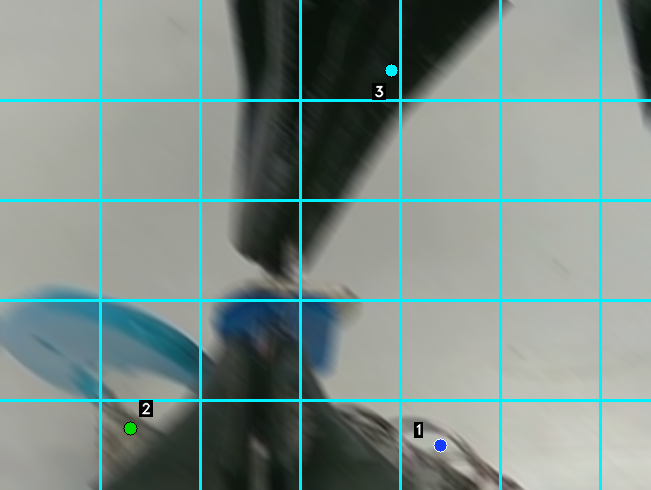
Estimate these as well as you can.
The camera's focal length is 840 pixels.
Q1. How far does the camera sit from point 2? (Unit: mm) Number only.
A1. 299

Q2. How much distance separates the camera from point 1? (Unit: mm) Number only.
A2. 298

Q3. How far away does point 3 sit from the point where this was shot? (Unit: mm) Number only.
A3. 111

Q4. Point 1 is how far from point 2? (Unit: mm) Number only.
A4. 111

